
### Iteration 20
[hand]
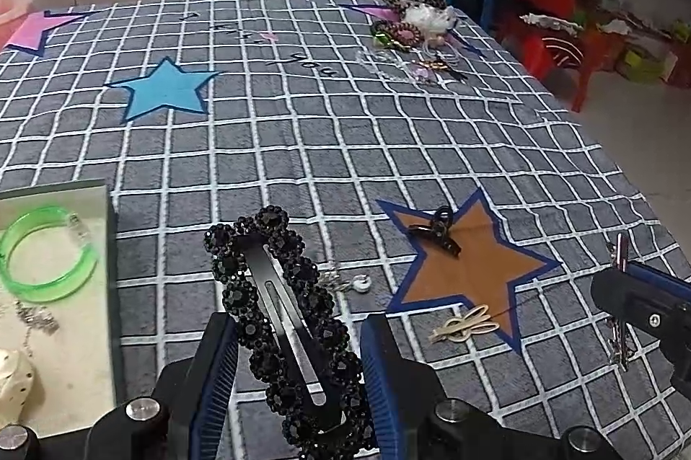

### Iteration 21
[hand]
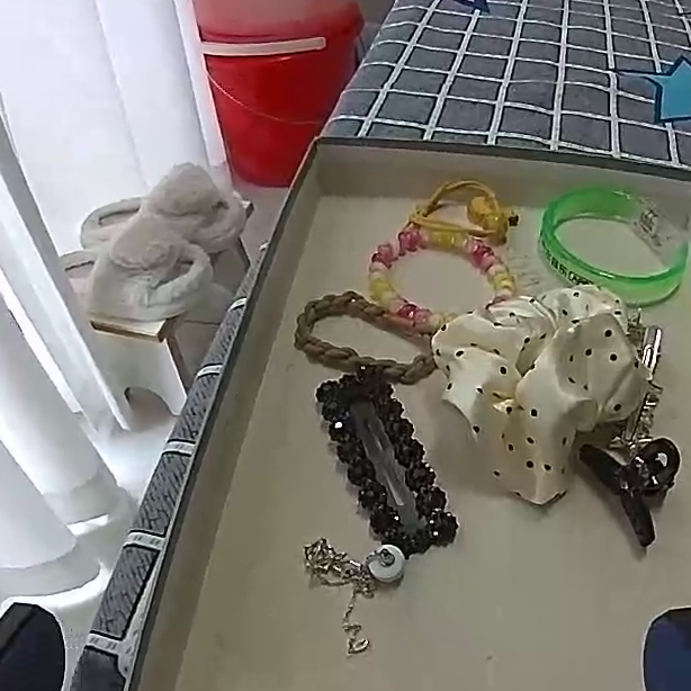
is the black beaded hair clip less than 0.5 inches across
no
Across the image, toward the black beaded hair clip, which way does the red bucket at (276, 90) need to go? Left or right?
right
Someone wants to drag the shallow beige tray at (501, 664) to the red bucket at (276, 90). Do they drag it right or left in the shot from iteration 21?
left
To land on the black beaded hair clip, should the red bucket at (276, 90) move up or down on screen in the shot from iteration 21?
down
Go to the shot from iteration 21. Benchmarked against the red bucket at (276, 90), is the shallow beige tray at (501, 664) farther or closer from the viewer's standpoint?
closer
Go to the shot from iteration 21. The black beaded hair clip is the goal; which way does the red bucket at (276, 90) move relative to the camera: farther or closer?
closer
